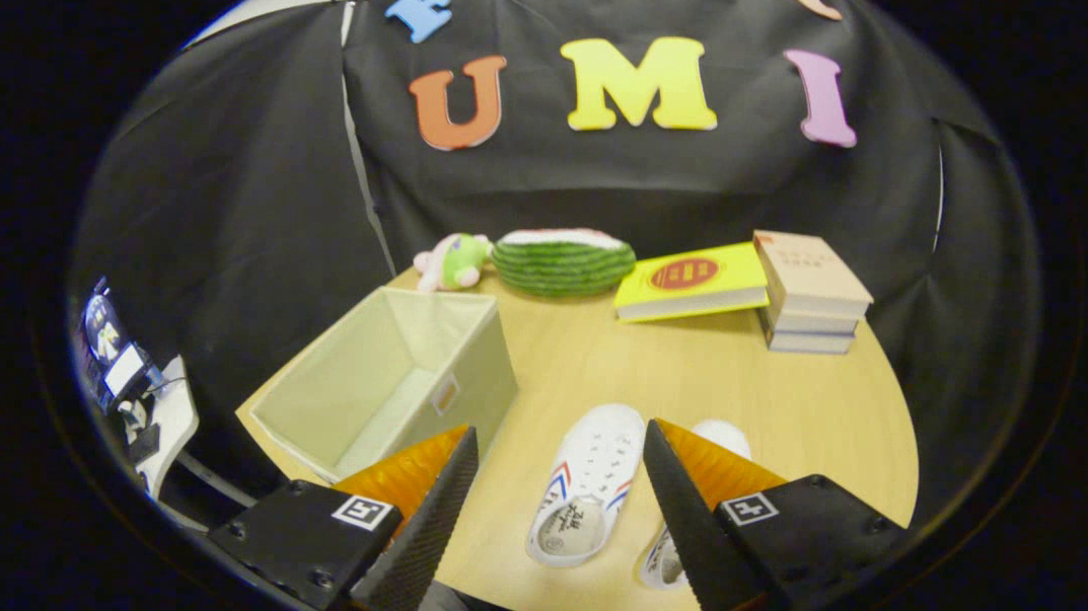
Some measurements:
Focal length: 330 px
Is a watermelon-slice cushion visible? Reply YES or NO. YES
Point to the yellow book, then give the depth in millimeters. x=690, y=280, 551 millimeters
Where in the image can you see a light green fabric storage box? x=387, y=381
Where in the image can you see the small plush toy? x=453, y=260
